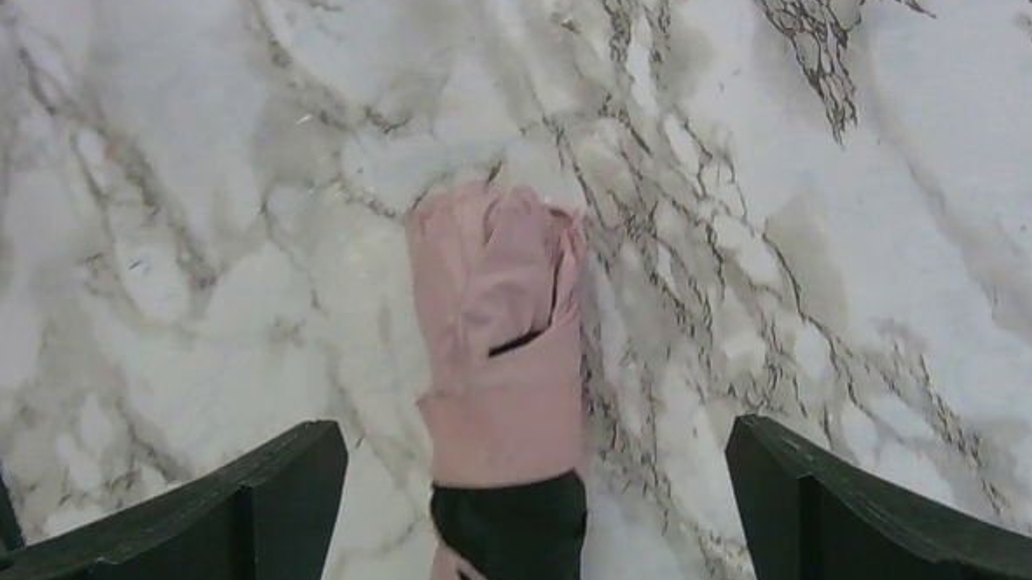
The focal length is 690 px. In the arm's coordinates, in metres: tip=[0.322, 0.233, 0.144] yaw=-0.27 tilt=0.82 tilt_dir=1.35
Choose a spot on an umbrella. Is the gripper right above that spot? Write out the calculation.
Umbrella: at (498, 360)
Where the gripper would land: (556, 393)
Error right in the image: about -0.018 m
Error up in the image: about 0.012 m
Image right, in the arm's axes = (cos(yaw), sin(yaw)) = (cos(-0.27), sin(-0.27)) = (0.964, -0.267)
Image up, in the arm's axes = (-sin(yaw), cos(yaw)) = (0.267, 0.964)
Move = error right * image right + error up * image up = -0.018 * (0.964, -0.267) + 0.012 * (0.267, 0.964) = (-0.014, 0.016) m
Target = tip + move = (0.322, 0.233) + (-0.014, 0.016) = (0.308, 0.249) m
Distance to move = sqrt((-0.014)^2 + 0.016^2) = 0.021 m
Lined up (within 0.02 m)? 0.021 >= 0.02, so no
